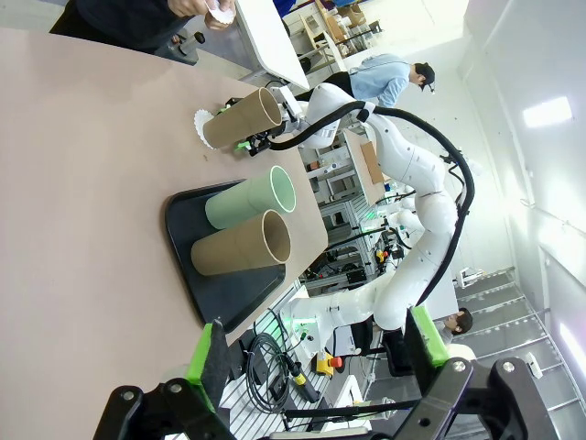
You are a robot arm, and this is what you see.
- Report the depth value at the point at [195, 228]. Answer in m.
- The camera is 0.590 m from the point at [195, 228].
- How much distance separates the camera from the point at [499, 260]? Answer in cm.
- Estimated at 525.7 cm.
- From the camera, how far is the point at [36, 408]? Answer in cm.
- Roughly 24.4 cm from the viewpoint.
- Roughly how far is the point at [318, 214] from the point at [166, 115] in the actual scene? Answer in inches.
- roughly 27.7 in
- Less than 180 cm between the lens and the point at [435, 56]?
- no
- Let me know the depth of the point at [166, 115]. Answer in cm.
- It's roughly 58.5 cm from the lens.
